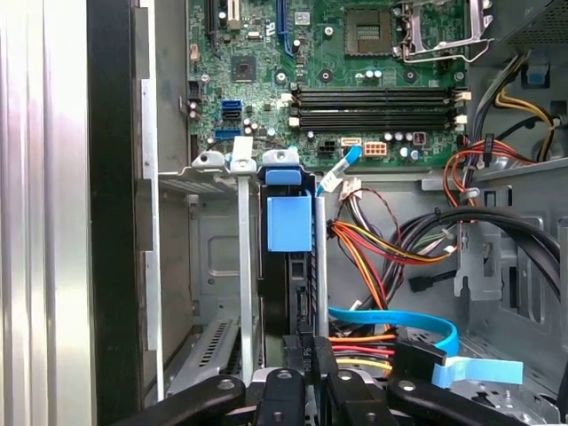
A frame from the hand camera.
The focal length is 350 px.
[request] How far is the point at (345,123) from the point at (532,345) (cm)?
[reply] 21.6
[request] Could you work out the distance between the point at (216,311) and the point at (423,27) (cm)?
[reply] 31.6
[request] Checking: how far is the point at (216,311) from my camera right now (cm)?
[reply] 32.1
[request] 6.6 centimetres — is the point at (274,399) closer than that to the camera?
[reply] Nope
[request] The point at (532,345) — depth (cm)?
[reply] 23.9
